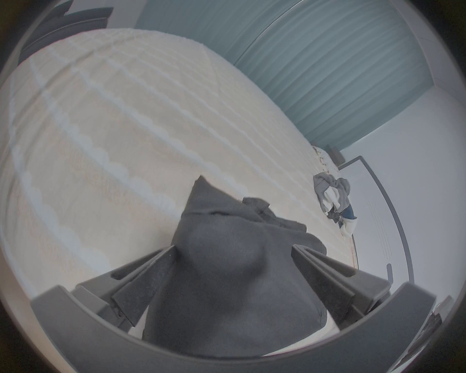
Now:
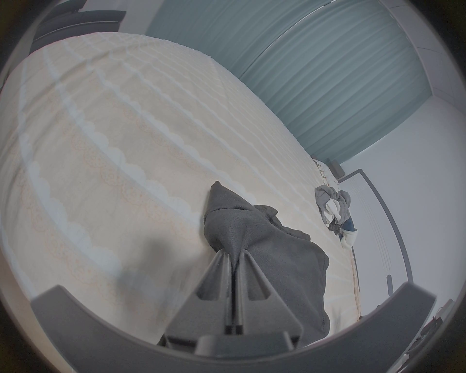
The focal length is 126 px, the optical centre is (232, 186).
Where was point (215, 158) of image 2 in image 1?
[202, 149]
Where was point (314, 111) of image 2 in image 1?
[313, 96]
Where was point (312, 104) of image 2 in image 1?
[311, 89]
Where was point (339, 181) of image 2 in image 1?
[339, 168]
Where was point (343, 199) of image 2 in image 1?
[342, 186]
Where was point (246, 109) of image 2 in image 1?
[240, 96]
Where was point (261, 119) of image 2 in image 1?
[256, 105]
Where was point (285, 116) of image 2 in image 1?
[283, 102]
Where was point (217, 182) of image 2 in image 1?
[201, 177]
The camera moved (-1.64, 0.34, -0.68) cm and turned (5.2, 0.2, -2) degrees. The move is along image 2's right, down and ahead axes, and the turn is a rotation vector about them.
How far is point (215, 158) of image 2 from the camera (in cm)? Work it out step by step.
In image 1: (202, 149)
Lens distortion: small
With the camera's turn undone = (202, 149) rotated by (-5.2, -0.2, 2) degrees = (203, 160)
Disparity in x = 203 − 215 = -12 px
Pixels from centre = 203 − 232 = -29 px
Depth = (focal length × move right − pixels from centre × move ahead) ÷ disparity = (126 × (-1.64) − (-29) × (-0.68)) ÷ (-12) = (-206.64 − 19.72) ÷ (-12) = -226.36 ÷ (-12) = 18.9 cm
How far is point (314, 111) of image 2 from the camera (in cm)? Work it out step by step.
In image 1: (313, 96)
Lens distortion: too large to triangulate
Depth by eye ≈ 115.9 cm
